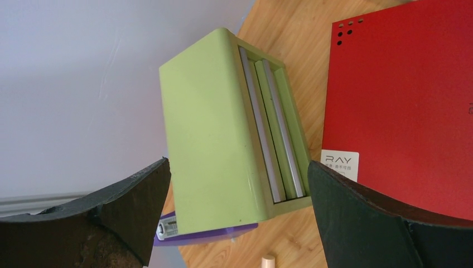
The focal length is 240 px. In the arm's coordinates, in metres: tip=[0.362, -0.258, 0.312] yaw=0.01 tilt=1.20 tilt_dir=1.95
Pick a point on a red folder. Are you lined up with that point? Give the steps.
Red folder: at (399, 108)
Going straight down, the gripper lands at: (366, 171)
Error right in the picture ≈ 0.048 m
Error up in the picture ≈ 0.085 m
Picture right, in the arm's axes = (cos(yaw), sin(yaw)) = (cos(0.01), sin(0.01)) = (1.000, 0.010)
Picture up, in the arm's axes = (-sin(yaw), cos(yaw)) = (-0.010, 1.000)
Move = error right × picture right + error up × picture up = 0.048 × (1.000, 0.010) + 0.085 × (-0.010, 1.000) = (0.047, 0.085) m
Goal = tip + move = (0.362, -0.258) + (0.047, 0.085) = (0.409, -0.173) m
Distance to move = √(0.047² + 0.085²) = 0.097 m
Lined up (within 0.02 m)? 0.097 ≥ 0.02, so no
